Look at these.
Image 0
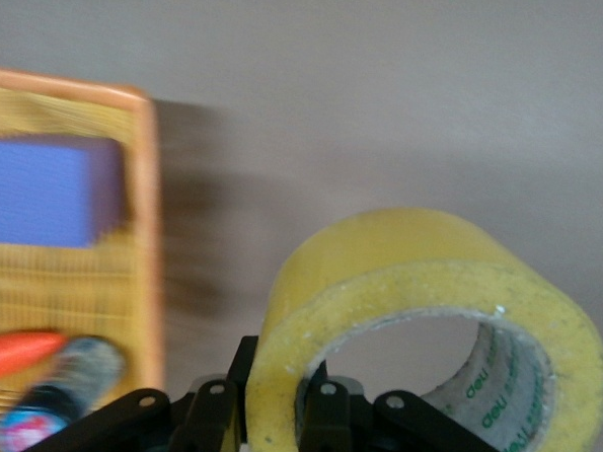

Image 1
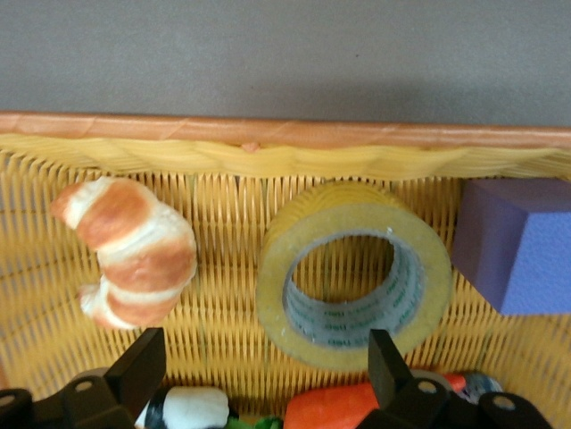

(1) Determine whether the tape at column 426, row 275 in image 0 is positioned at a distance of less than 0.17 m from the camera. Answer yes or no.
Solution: Yes.
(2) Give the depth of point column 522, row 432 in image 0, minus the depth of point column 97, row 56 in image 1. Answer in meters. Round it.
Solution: -0.08 m.
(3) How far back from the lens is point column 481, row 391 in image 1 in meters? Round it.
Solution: 0.26 m.
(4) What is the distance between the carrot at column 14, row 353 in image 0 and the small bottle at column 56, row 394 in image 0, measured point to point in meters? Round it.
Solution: 0.07 m.
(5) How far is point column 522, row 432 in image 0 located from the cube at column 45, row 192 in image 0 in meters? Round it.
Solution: 0.26 m.
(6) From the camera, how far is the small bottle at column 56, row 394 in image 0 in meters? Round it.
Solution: 0.25 m.
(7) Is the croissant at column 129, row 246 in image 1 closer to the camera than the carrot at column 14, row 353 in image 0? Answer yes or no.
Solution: Yes.
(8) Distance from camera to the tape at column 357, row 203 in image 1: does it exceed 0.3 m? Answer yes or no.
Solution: No.
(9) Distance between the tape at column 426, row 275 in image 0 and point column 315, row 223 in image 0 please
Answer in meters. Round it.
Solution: 0.21 m.
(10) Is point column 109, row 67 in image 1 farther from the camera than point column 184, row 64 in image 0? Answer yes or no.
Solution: No.
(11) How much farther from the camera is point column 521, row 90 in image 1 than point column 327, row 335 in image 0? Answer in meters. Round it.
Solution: 0.10 m.
